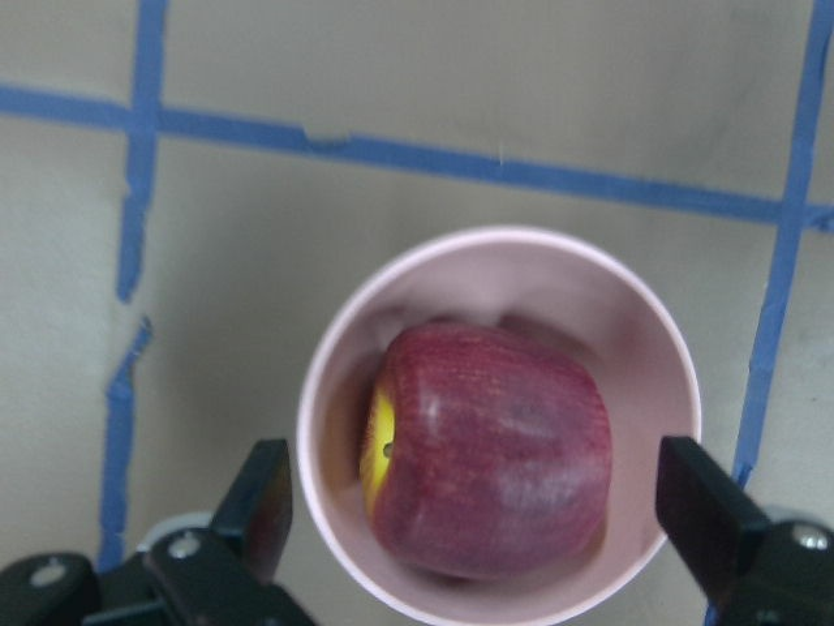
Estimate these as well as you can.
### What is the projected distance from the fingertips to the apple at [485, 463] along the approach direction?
5 mm.

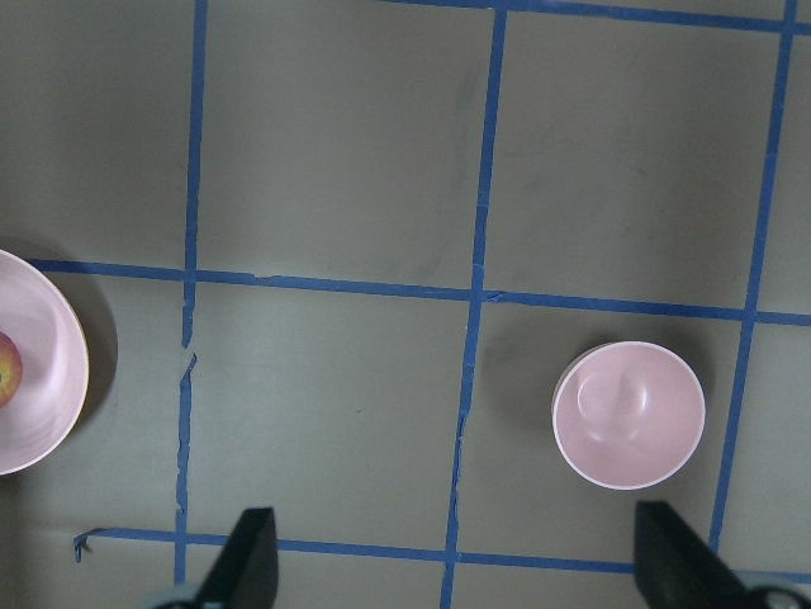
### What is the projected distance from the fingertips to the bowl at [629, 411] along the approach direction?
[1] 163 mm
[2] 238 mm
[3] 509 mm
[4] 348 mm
4

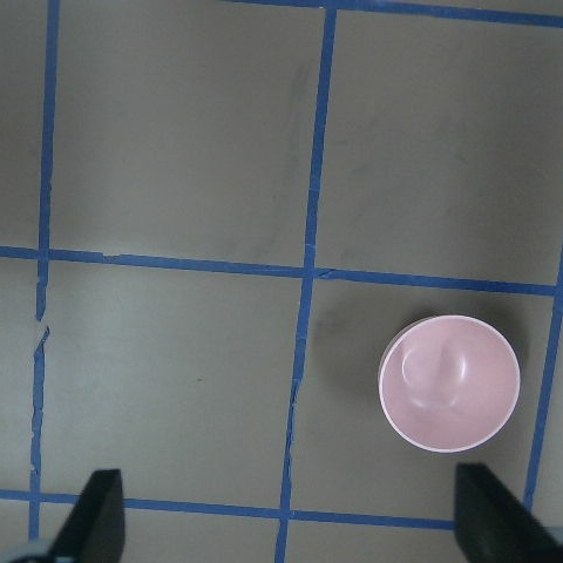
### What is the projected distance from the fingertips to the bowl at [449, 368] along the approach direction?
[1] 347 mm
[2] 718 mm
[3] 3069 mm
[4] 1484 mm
1

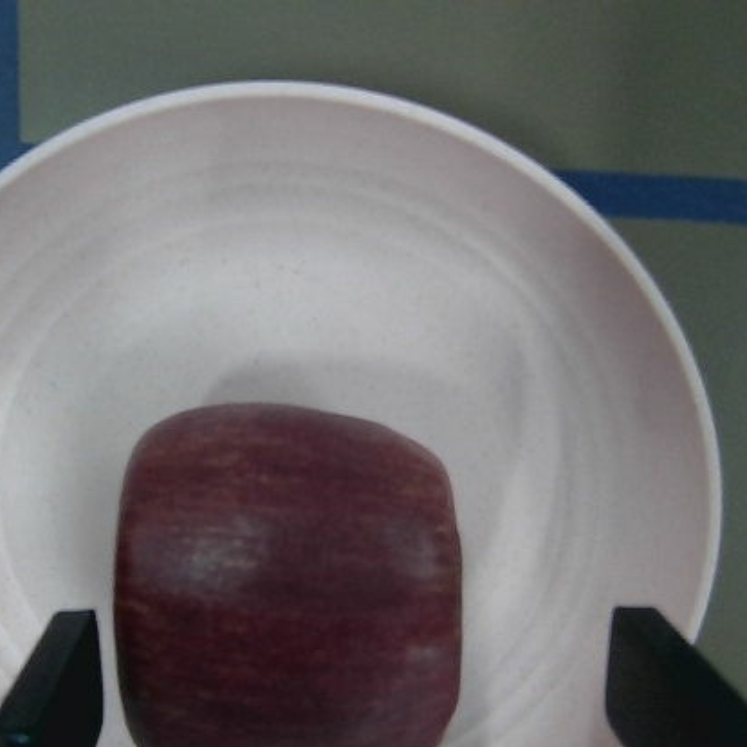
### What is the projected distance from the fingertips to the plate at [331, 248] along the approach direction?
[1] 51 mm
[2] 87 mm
1

